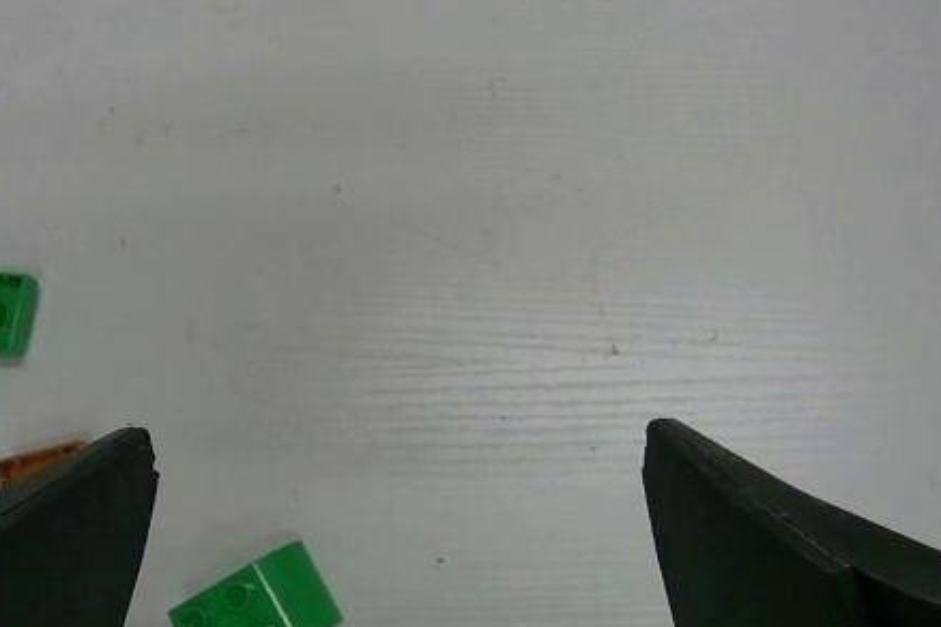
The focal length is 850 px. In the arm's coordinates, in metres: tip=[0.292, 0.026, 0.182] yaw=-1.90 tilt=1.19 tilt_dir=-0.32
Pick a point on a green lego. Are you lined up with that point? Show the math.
Green lego: pixel (273, 606)
Going straight down, the gripper lands at: (435, 529)
Gap right in the image ~ -0.053 m
Gap up in the image ~ -0.025 m
Image right, in the arm's axes = (cos(yaw), sin(yaw)) = (cos(-1.90), sin(-1.90)) = (-0.323, -0.946)
Image up, in the arm's axes = (-sin(yaw), cos(yaw)) = (0.946, -0.323)
Move = gap right * image right + gap up * image up = -0.053 * (-0.323, -0.946) + (-0.025) * (0.946, -0.323) = (-0.007, 0.058) m
Goal = tip + move = (0.292, 0.026) + (-0.007, 0.058) = (0.285, 0.084) m
Length of the move = sqrt((-0.007)**2 + 0.058**2) = 0.058 m
Lined up (within 0.02 m)? 0.058 >= 0.02, so no
